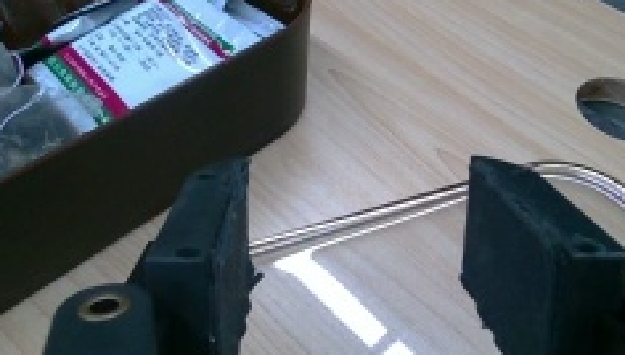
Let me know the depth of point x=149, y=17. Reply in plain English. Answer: The estimated depth of point x=149, y=17 from the camera is 25.2 centimeters.
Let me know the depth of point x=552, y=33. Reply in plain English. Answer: The estimated depth of point x=552, y=33 from the camera is 34.8 centimeters.
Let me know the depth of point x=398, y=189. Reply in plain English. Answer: The estimated depth of point x=398, y=189 from the camera is 26.7 centimeters.
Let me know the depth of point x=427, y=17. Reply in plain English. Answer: The estimated depth of point x=427, y=17 from the camera is 35.3 centimeters.
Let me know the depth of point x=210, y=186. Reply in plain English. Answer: The estimated depth of point x=210, y=186 from the camera is 9.3 centimeters.
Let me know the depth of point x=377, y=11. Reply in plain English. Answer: The estimated depth of point x=377, y=11 from the camera is 35.4 centimeters.
